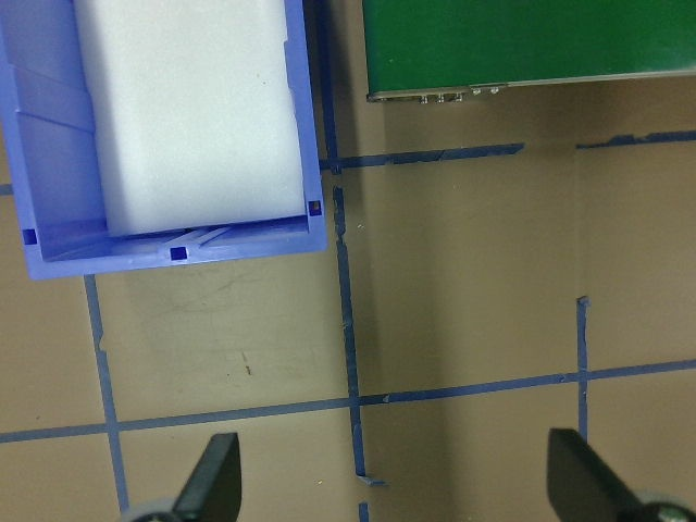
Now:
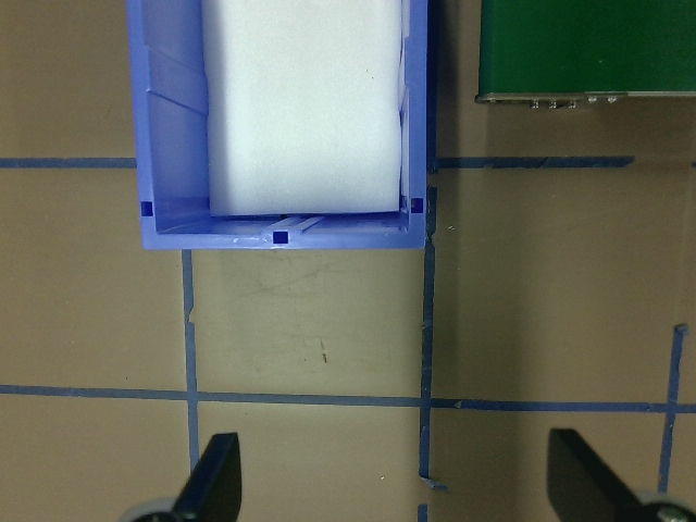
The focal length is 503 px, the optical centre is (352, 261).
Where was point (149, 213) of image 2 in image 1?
[33, 241]
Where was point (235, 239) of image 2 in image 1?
[130, 260]
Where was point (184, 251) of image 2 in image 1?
[86, 277]
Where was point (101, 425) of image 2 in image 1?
[15, 472]
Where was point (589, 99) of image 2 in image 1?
[474, 91]
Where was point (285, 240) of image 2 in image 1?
[184, 256]
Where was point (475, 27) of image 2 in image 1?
[362, 28]
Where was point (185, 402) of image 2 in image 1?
[105, 435]
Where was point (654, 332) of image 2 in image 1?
[559, 306]
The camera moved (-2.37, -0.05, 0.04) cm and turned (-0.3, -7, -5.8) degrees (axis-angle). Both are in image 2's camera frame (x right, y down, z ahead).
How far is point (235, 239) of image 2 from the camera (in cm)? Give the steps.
In image 1: (130, 260)
Lens distortion: small
Corrected for the turn = (130, 260) rotated by (0.3, 7, 5.8) degrees = (201, 239)
Parallax in x = 201 - 235 = -34 px
Pixels from centre = 201 - 352 = -151 px
Depth = (focal length * move right - pixels from centre * move ahead) / parallax = (503 * (-2.37) - (-151) * 0.04) / (-34) = (-1192.11 - (-6.04)) / (-34) = -1186.07 / (-34) = 34.9 cm
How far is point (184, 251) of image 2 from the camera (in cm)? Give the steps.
In image 1: (86, 277)
Lens distortion: small
Corrected for the turn = (86, 277) rotated by (0.3, 7, 5.8) degrees = (160, 251)
Parallax in x = 160 - 184 = -24 px
Pixels from centre = 160 - 352 = -192 px
Depth = (focal length * move right - pixels from centre * move ahead) / parallax = (503 * (-2.37) - (-192) * 0.04) / (-24) = (-1192.11 - (-7.68)) / (-24) = -1184.43 / (-24) = 49.4 cm
